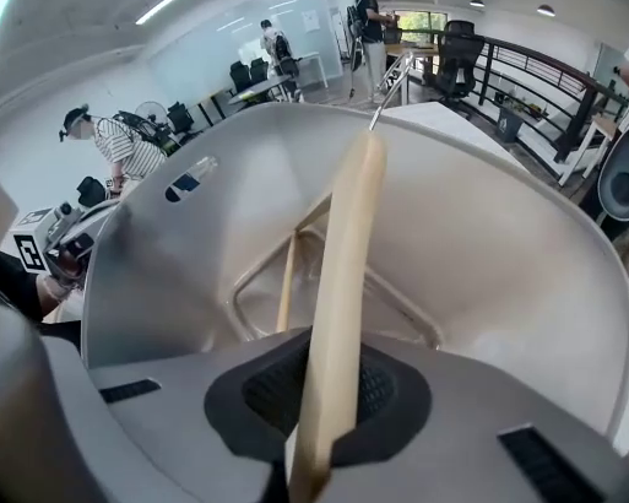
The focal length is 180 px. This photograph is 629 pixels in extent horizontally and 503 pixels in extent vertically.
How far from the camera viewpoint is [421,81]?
242.9 cm

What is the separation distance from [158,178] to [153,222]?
2.29 inches

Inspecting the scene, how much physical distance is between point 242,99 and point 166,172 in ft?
7.47

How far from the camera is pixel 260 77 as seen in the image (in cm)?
346.9

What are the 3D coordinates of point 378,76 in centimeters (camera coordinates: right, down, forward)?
(92.9, -255.6, 197.0)

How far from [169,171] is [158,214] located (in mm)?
58

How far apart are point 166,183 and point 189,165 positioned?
3.7cm

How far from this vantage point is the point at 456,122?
1.528ft

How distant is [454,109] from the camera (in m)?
1.75

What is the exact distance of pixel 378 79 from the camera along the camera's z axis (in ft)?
6.58

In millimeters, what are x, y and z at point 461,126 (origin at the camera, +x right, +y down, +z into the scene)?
(505, -419, 449)

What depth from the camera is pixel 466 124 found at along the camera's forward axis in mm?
447

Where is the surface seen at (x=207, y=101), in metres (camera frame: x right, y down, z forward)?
(-2.940, -4.000, 3.716)

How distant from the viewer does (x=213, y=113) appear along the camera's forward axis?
399.0 centimetres

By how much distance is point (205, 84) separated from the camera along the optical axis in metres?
3.48

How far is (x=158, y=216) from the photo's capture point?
199 millimetres
